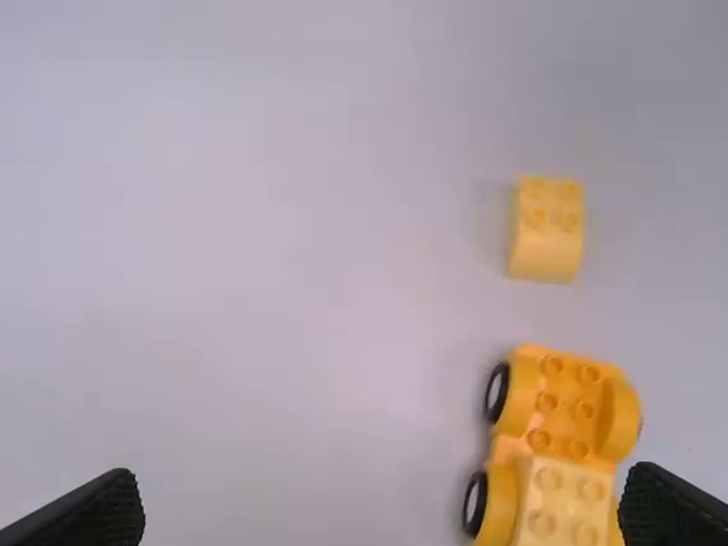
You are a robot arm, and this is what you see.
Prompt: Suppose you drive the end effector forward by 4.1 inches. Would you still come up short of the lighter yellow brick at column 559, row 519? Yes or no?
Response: No

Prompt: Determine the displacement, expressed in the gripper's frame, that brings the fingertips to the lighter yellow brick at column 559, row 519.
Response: 2.6 inches to the right / 3.1 inches down / 2.4 inches forward

